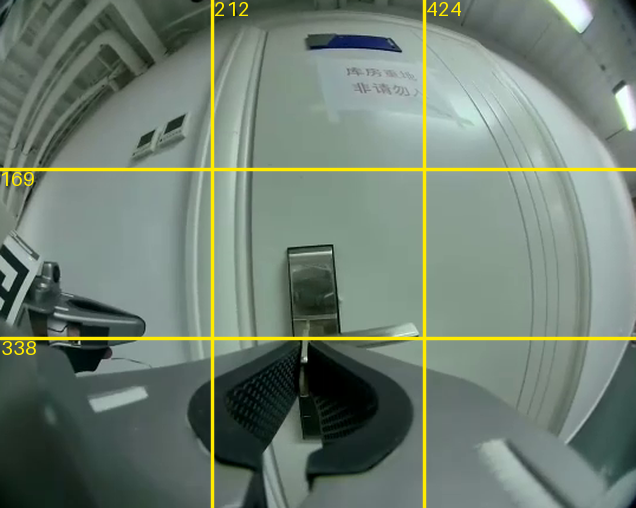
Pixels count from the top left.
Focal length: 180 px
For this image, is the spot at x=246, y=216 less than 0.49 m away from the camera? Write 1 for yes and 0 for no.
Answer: 1
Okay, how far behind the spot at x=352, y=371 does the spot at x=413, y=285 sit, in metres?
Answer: 0.181
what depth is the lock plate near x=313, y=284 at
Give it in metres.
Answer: 0.245
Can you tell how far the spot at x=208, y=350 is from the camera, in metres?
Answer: 0.229
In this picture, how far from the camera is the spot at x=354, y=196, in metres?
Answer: 0.270
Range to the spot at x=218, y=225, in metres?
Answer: 0.263
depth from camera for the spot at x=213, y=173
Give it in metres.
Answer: 0.272
